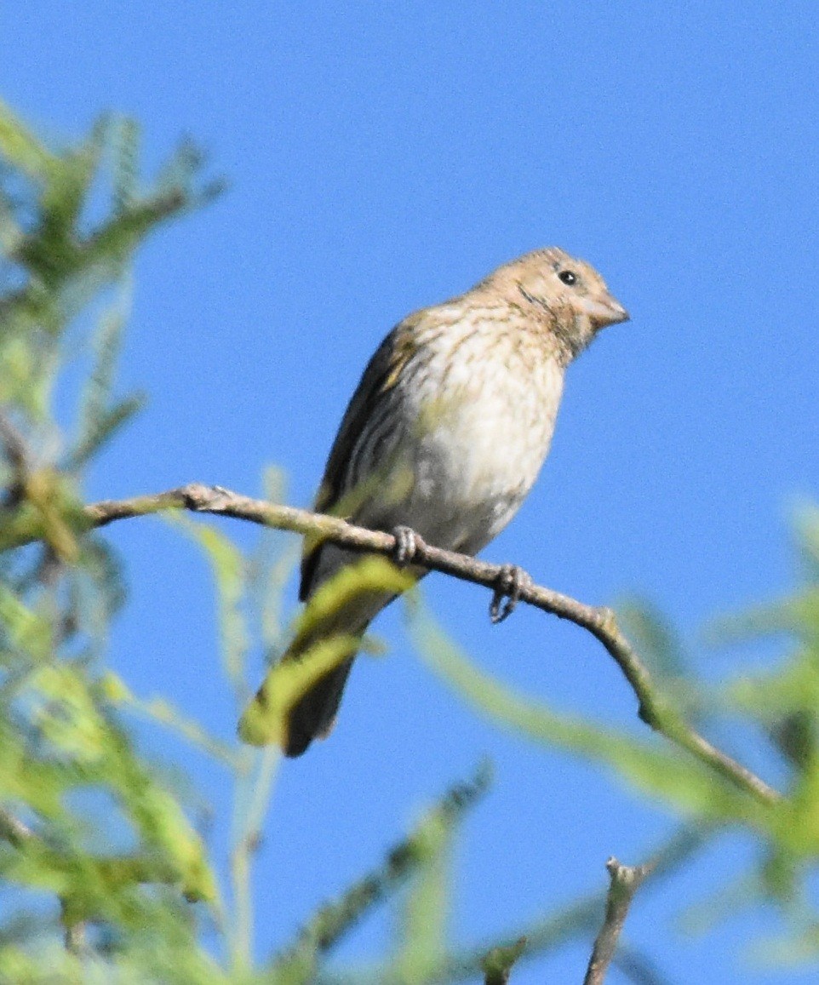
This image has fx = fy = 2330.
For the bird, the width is 4.2 cm.
